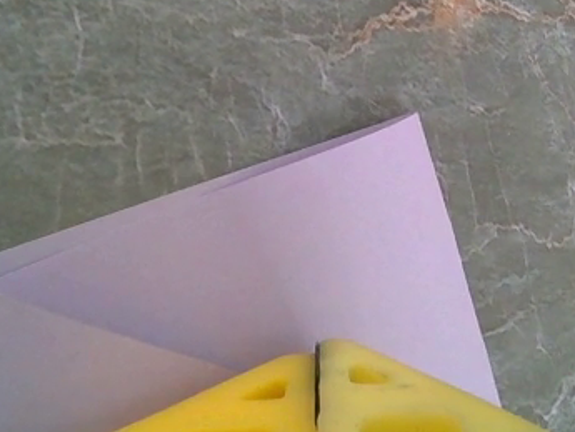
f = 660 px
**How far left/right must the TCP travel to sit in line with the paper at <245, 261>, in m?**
0.012 metres to the left

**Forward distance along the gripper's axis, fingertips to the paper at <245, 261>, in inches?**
0.3 inches

